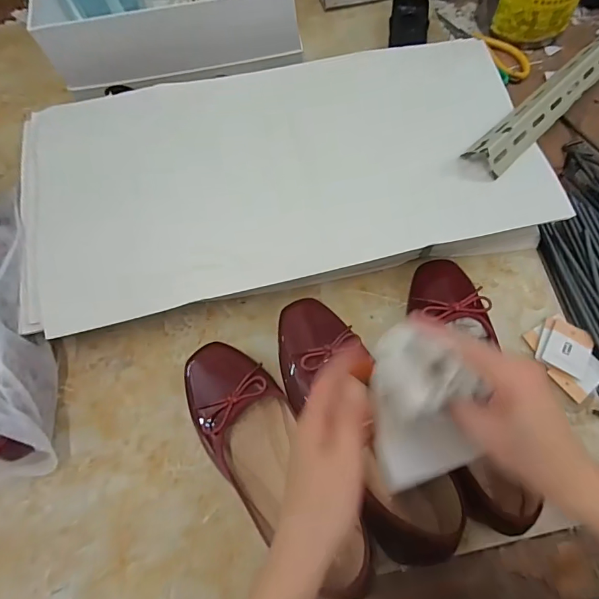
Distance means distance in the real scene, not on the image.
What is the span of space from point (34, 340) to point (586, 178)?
63.4 cm

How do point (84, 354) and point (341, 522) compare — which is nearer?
point (341, 522)

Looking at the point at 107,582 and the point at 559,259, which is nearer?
the point at 107,582

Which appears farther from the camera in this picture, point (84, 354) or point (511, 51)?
point (511, 51)

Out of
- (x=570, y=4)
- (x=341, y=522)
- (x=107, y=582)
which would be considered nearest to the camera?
(x=341, y=522)

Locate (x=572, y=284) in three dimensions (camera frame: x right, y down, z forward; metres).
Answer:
(0.302, -0.017, 0.449)

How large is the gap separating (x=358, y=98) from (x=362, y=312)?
0.858 feet

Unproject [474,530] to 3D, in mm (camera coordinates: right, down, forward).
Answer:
(161, 209, 384)

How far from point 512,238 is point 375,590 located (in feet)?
1.260

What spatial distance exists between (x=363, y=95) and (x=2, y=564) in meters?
0.607

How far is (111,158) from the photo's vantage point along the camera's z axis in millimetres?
509

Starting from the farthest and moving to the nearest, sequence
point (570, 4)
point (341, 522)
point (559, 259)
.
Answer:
point (570, 4) > point (559, 259) > point (341, 522)

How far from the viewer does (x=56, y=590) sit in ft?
1.381

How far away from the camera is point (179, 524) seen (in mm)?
421

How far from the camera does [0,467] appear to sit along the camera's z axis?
443 mm

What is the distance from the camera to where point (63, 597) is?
0.419 m

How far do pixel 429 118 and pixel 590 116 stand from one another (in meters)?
0.272

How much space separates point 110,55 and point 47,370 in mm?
400

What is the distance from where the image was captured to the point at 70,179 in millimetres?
491

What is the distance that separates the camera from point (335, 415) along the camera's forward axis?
0.962ft

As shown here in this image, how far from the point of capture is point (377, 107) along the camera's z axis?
0.505 m

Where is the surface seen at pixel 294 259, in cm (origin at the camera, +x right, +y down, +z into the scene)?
(-0.2, -4.6, 49.5)

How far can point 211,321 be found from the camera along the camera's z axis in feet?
1.597
